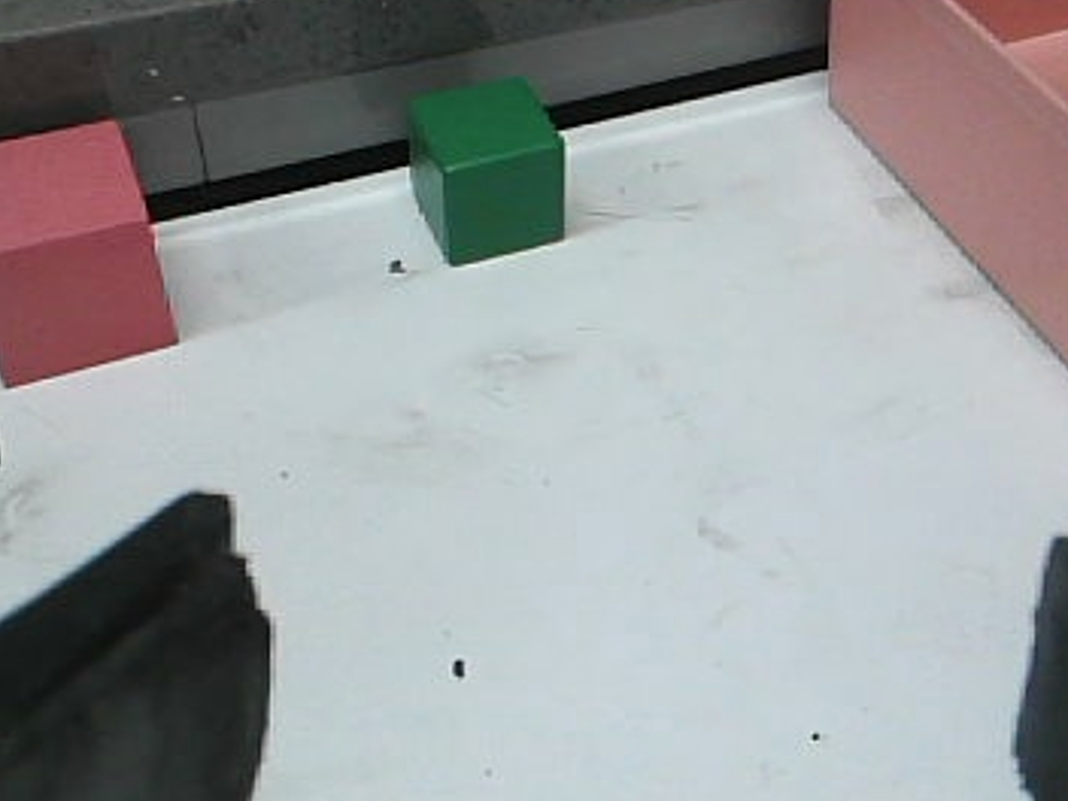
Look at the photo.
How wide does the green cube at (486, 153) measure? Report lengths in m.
0.06 meters
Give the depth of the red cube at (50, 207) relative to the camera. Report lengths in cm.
49 centimeters
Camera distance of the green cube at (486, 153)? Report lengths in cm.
55 centimeters
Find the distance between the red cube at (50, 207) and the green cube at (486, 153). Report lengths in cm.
15 centimeters
